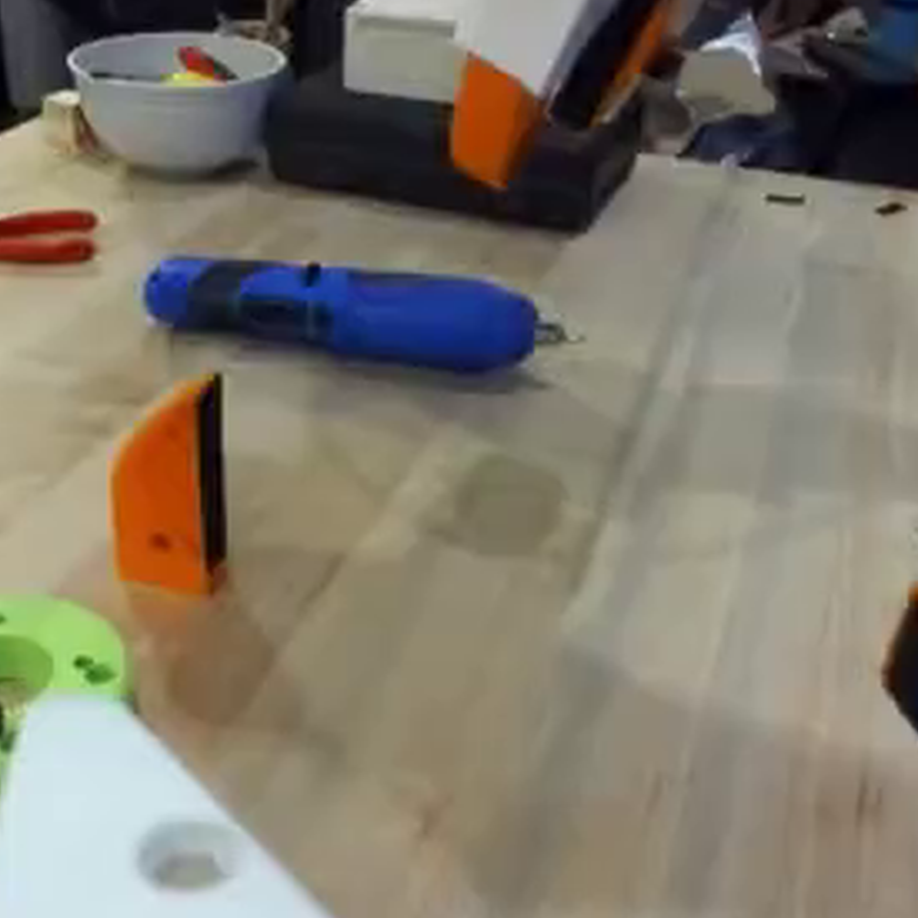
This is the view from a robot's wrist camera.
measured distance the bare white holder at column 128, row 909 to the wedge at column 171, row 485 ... 33.5 cm
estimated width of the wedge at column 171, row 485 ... 4.3 cm
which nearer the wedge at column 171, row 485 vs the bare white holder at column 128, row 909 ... the bare white holder
